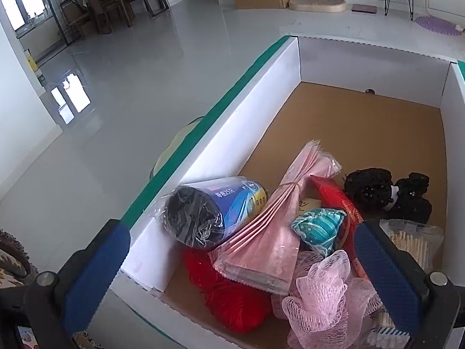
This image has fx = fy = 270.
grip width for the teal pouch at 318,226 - 4.7 cm
